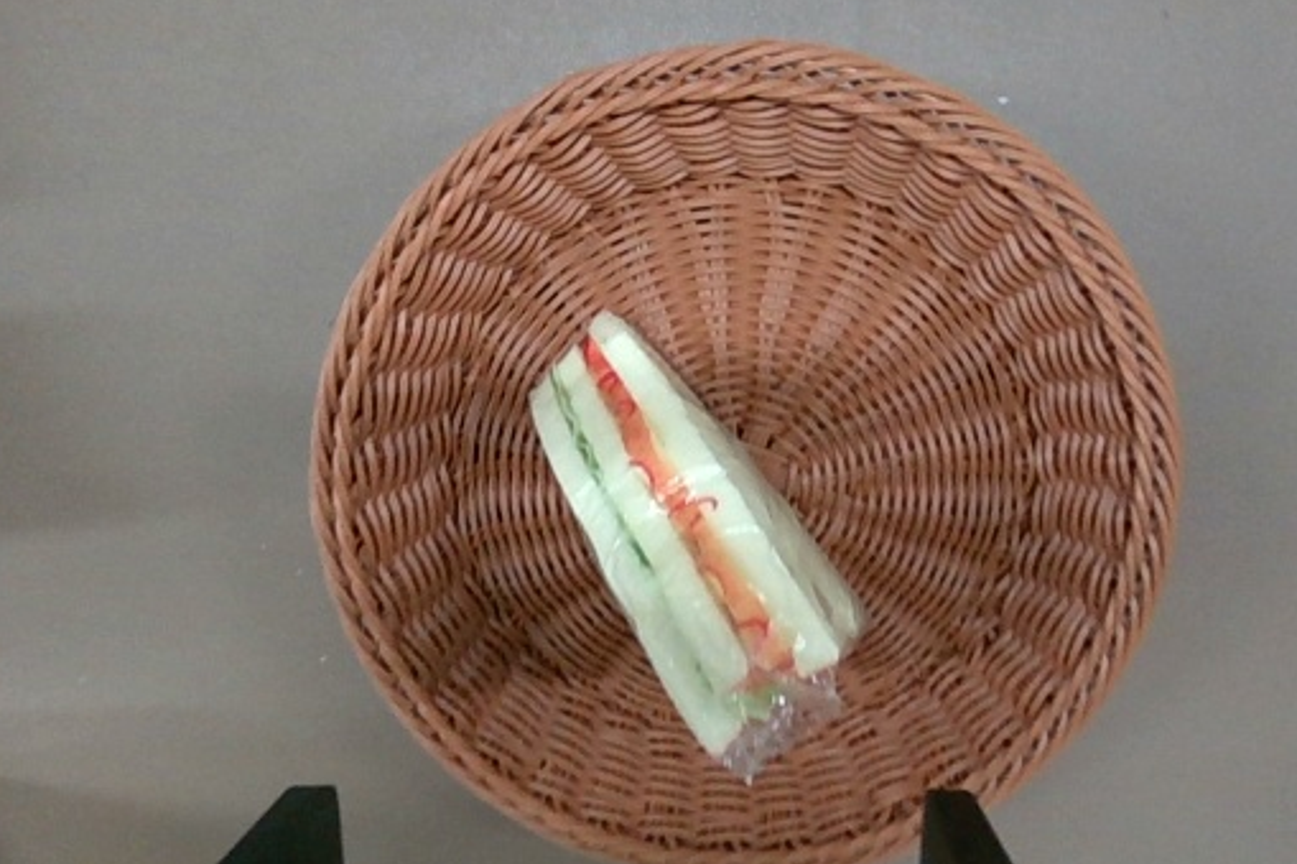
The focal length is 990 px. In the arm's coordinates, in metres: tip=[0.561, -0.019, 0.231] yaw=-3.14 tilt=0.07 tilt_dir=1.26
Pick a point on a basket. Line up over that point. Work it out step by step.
Basket: at (885, 289)
Where the gripper would land: (676, 568)
Offset right in the picture ≈ 0.071 m
Offset up in the picture ≈ 0.076 m
Picture right, in the arm's axes = (cos(yaw), sin(yaw)) = (cos(-3.14), sin(-3.14)) = (-1.000, -0.002)
Picture up, in the arm's axes = (-sin(yaw), cos(yaw)) = (0.002, -1.000)
Move = offset right × picture right + offset up × picture up = 0.071 × (-1.000, -0.002) + 0.076 × (0.002, -1.000) = (-0.071, -0.076) m
Goal = tip + move = (0.561, -0.019) + (-0.071, -0.076) = (0.490, -0.095) m
Distance to move = √((-0.071)² + (-0.076)²) = 0.104 m
Lined up to begin with (within 0.02 m)? 0.104 ≥ 0.02, so no
